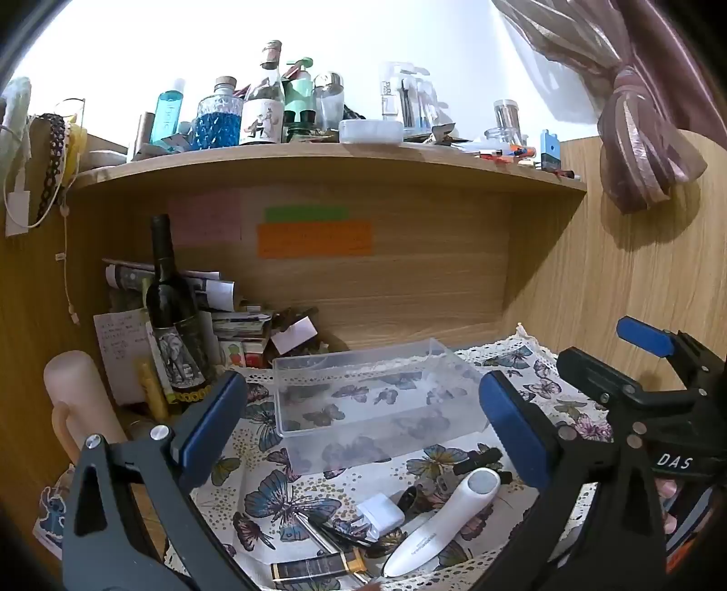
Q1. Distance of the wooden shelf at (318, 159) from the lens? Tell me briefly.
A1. Roughly 0.267 meters.

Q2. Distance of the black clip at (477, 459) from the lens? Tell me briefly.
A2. Roughly 0.269 meters.

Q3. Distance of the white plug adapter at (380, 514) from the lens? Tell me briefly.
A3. Roughly 0.181 meters.

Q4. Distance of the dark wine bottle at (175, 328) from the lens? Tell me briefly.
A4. Roughly 0.278 meters.

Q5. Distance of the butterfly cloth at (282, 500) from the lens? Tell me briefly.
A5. Roughly 0.220 meters.

